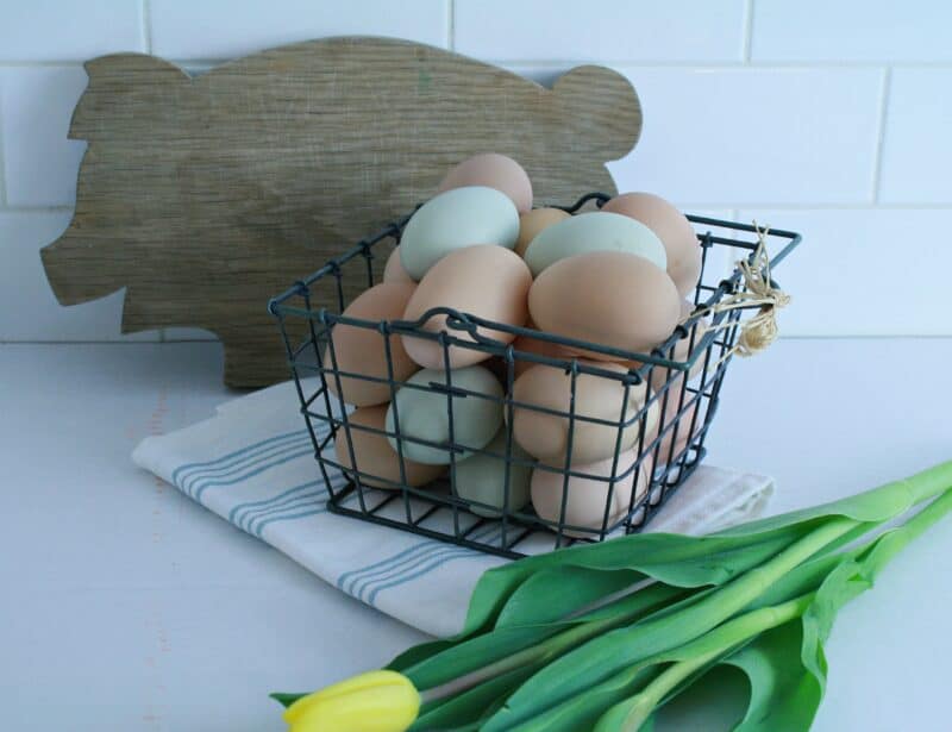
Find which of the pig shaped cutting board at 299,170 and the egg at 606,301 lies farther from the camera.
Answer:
pig shaped cutting board
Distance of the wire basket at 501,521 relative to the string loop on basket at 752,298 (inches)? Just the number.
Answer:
5.4
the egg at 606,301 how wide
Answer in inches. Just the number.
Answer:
1.6
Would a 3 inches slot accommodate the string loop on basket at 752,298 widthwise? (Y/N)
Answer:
Y
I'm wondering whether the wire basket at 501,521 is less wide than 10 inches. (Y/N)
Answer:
Y
